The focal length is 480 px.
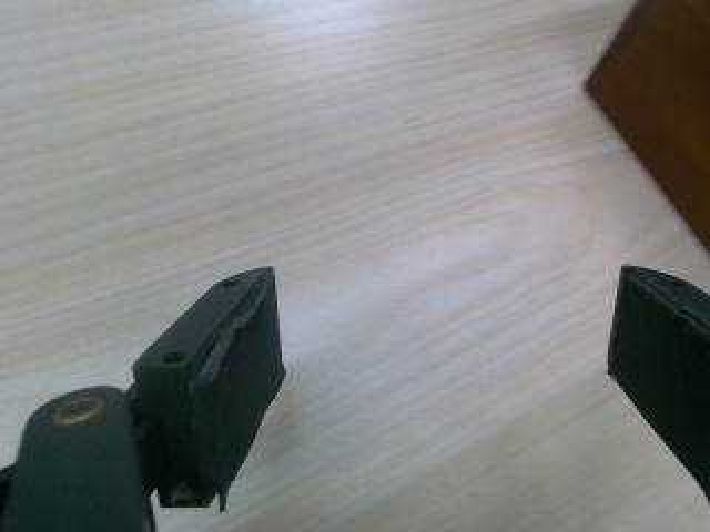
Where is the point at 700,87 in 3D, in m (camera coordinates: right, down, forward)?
(0.108, -0.056, 0.140)

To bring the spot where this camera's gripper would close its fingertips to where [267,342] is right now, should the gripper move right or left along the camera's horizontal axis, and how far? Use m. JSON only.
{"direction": "left", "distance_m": 0.036}

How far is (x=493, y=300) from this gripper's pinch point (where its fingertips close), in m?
0.041

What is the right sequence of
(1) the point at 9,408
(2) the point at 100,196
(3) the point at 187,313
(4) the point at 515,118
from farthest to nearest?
(4) the point at 515,118 → (2) the point at 100,196 → (1) the point at 9,408 → (3) the point at 187,313

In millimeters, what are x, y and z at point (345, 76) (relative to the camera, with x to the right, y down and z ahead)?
(-3, -70, 179)

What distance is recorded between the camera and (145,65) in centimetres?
17.5

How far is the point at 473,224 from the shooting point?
6.17 inches

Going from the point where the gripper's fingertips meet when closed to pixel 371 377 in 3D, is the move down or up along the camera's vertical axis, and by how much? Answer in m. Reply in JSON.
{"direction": "down", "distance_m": 0.024}

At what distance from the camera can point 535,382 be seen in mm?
136

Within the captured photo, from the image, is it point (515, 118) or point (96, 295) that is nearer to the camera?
point (96, 295)

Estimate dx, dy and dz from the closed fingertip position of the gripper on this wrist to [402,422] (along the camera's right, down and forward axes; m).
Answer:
(-0.007, 0.035, 0.018)

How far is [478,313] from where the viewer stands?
144 mm

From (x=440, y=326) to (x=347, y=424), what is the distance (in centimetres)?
3.9

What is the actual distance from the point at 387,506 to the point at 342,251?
0.072m

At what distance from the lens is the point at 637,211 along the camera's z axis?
0.536ft

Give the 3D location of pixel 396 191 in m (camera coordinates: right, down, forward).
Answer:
(0.014, -0.025, 0.160)

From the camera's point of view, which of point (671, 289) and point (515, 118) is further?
point (515, 118)

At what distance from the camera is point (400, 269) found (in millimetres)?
149

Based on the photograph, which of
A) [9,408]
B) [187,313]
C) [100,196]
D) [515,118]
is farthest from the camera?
[515,118]

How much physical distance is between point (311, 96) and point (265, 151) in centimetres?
2.9

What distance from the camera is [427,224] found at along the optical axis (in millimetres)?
156

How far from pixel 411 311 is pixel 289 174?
0.198 ft

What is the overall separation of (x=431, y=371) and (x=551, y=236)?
6.3 centimetres

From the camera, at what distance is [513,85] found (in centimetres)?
18.4

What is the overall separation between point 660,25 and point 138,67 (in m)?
0.175

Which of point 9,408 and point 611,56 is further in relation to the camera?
point 611,56

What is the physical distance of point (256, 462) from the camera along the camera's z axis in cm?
12.5
